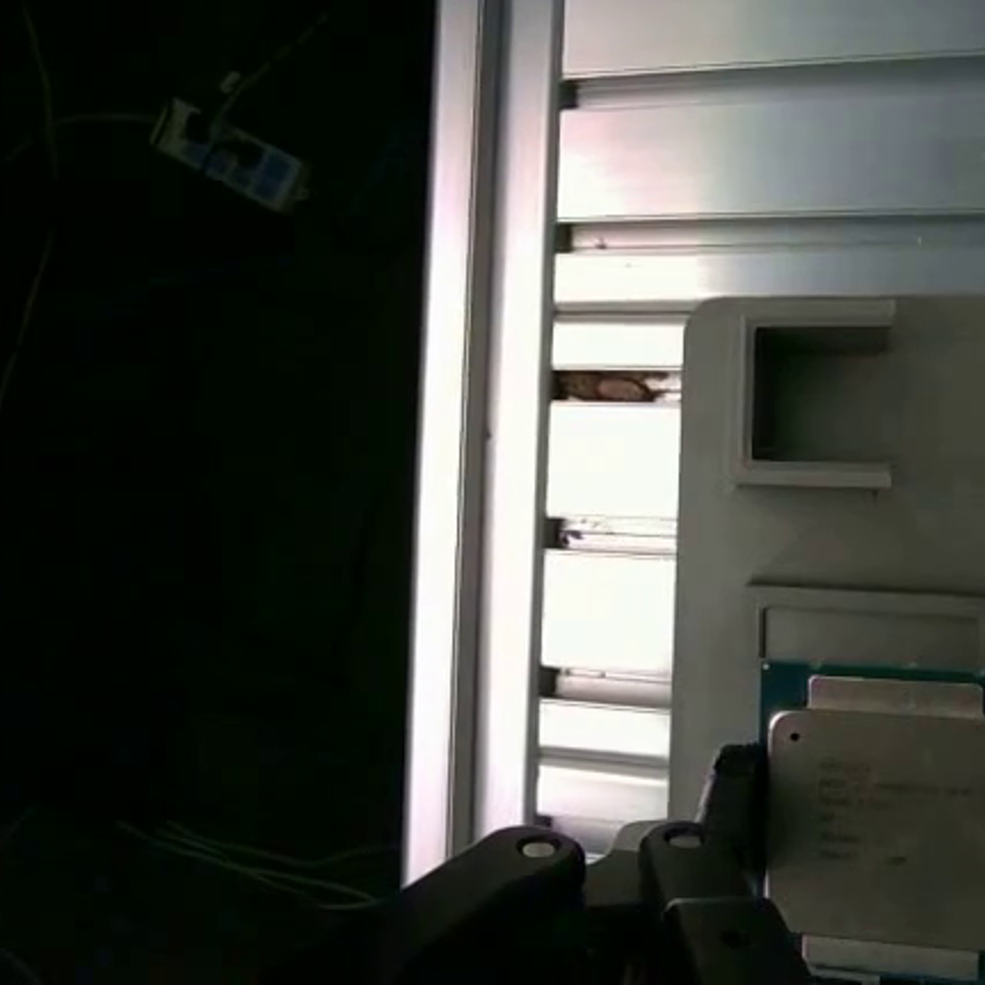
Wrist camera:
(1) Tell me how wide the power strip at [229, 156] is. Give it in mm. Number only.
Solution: 68
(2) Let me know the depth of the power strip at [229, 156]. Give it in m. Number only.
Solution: 1.116
